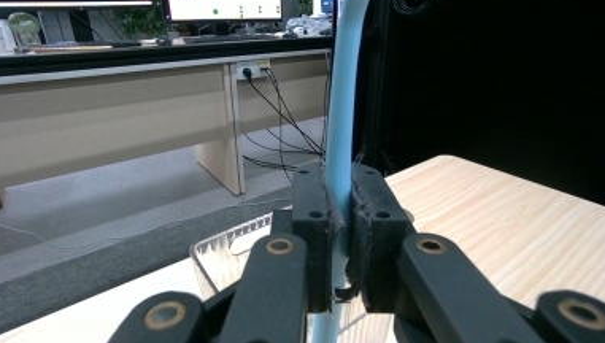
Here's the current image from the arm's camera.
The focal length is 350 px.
Camera distance of the point at (131, 242)?
Answer: The camera is 1.50 meters from the point at (131, 242).
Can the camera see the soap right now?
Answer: nope
Depth estimate for the desk located at (131, 59), please.
Answer: That's 0.88 meters.
